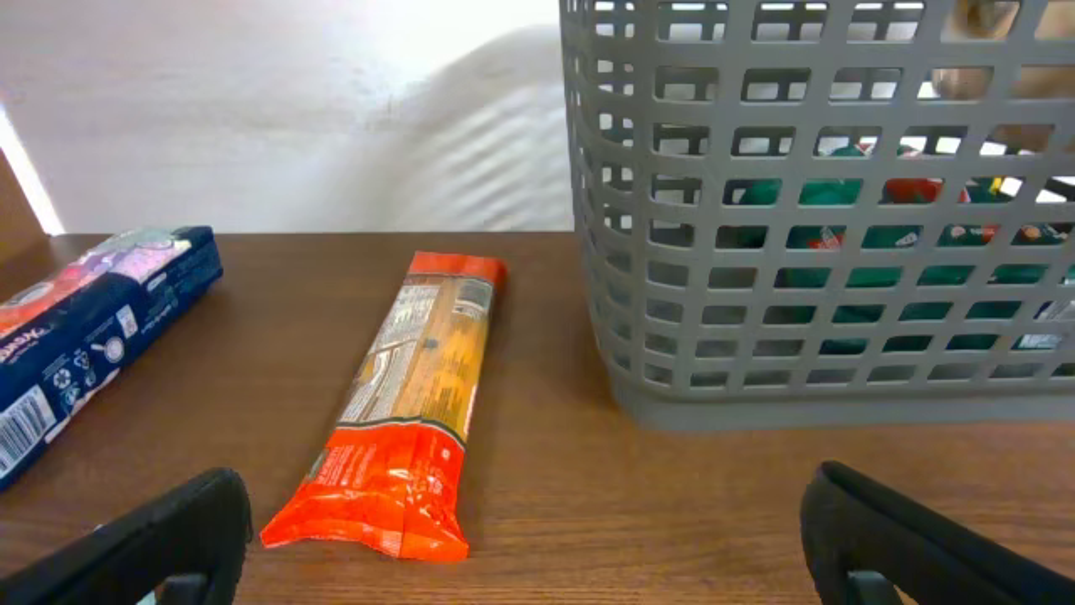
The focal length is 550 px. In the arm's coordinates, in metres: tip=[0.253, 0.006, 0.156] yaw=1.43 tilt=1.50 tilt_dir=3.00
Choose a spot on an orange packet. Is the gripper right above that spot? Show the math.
Orange packet: at (375, 496)
Spot straight below the gripper: below the picture
Offset right in the picture: about -0.078 m
Offset up in the picture: about 0.115 m
Picture right, in the arm's axes = (cos(yaw), sin(yaw)) = (cos(1.43), sin(1.43)) = (0.140, 0.990)
Picture up, in the arm's axes = (-sin(yaw), cos(yaw)) = (-0.990, 0.140)
Move = offset right * picture right + offset up * picture up = -0.078 * (0.140, 0.990) + 0.115 * (-0.990, 0.140) = (-0.125, -0.061) m
Goal = tip + move = (0.253, 0.006) + (-0.125, -0.061) = (0.128, -0.055) m
Length of the move = sqrt((-0.125)^2 + (-0.061)^2) = 0.139 m
Lined up (within 0.02 m)? 0.139 >= 0.02, so no
